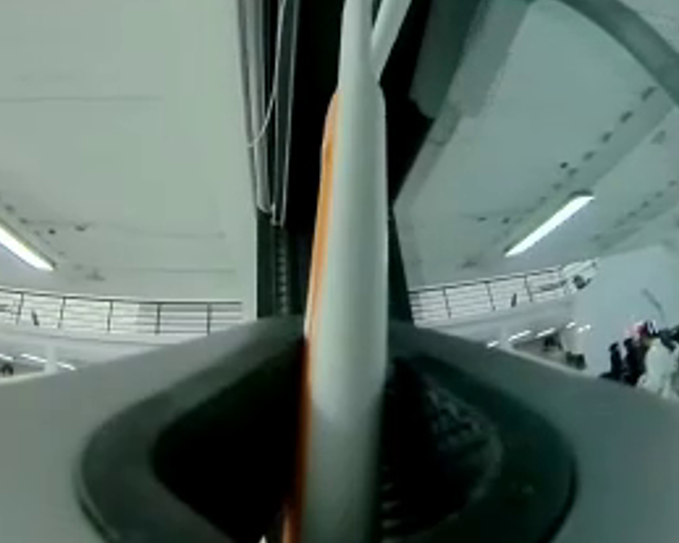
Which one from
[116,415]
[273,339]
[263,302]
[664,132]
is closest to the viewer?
[116,415]

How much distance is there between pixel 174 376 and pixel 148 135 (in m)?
2.23

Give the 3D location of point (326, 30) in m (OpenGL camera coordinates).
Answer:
(-0.010, 0.175, -0.253)

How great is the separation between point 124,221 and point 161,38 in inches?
76.16

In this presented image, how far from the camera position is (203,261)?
3819 millimetres

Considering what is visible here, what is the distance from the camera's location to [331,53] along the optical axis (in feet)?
0.91

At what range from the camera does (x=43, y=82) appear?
1.47 m

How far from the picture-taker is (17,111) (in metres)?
1.64

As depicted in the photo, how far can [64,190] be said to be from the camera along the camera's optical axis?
2.41m

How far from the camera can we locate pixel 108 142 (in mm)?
1970

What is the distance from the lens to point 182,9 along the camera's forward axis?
1.16 m

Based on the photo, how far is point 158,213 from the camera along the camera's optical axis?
2808mm

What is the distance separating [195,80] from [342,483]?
1788 mm

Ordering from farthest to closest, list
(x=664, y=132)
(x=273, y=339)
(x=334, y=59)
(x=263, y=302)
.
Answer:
(x=664, y=132) → (x=263, y=302) → (x=334, y=59) → (x=273, y=339)

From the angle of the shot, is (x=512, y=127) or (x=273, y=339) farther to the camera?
(x=512, y=127)

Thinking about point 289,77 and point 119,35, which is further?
point 119,35

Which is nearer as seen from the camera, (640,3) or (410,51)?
(410,51)

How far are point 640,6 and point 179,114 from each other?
2.35 metres

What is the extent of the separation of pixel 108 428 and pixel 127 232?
3487 millimetres

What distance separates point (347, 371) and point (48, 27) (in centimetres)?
188.3

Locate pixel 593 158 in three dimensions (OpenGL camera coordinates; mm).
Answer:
(1921, 725, -2604)

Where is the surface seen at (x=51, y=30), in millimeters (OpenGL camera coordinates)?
(-1221, 892, -1200)

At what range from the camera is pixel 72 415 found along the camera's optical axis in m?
0.07
